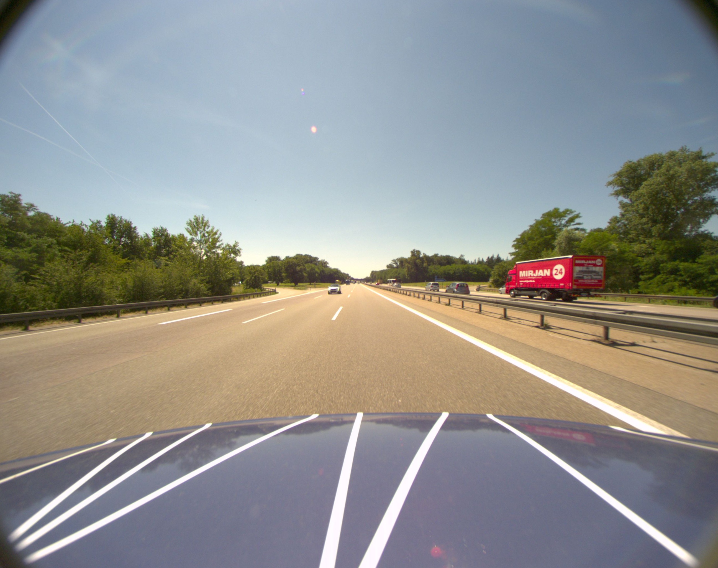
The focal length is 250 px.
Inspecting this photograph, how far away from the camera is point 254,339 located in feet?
25.5

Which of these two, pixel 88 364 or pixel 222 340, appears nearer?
pixel 88 364

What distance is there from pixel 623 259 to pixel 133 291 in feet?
114

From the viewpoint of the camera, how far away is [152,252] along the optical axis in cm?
4791

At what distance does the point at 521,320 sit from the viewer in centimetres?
1009

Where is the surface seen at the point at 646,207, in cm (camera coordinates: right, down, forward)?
(6449, -1781, 5690)

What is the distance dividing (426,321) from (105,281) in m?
19.5

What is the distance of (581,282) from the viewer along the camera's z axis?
1865cm

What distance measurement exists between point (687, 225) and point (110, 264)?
10283cm

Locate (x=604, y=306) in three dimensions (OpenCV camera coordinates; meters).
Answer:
(17.78, 1.40, 18.40)

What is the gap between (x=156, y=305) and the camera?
16.9 metres

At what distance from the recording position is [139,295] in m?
18.7

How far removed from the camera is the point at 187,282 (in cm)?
2534

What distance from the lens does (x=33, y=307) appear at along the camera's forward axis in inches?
459

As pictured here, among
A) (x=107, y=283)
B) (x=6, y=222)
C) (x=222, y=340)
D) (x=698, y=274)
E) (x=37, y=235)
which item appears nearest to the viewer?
(x=222, y=340)

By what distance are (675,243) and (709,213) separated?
8474 mm

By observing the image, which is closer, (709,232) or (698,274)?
(698,274)

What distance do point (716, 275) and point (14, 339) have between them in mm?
82061

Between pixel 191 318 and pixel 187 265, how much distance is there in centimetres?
1355

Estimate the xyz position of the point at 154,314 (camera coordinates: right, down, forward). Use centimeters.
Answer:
(-1379, 183, 1688)

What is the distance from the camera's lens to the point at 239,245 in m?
71.3

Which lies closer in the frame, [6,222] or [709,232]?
[6,222]

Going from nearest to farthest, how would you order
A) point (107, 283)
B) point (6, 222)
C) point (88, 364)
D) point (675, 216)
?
point (88, 364), point (107, 283), point (6, 222), point (675, 216)
